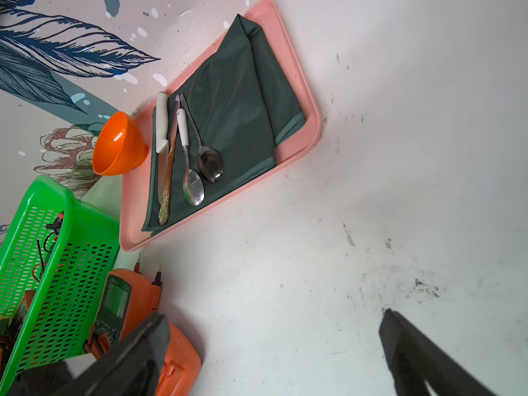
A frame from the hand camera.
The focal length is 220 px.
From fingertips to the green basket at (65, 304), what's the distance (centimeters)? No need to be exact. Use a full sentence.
The gap between the jaw tips and the green basket at (65, 304) is about 42 cm.
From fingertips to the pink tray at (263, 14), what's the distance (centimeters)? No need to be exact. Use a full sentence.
The gap between the jaw tips and the pink tray at (263, 14) is about 39 cm.
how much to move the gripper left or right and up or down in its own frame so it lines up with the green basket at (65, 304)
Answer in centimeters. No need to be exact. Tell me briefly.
Move 32 cm to the left and 20 cm down.
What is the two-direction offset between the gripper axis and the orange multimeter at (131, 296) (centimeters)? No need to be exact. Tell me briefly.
Go 18 cm to the left and 15 cm down.
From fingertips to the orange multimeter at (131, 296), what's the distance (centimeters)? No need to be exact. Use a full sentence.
The gap between the jaw tips and the orange multimeter at (131, 296) is about 27 cm.
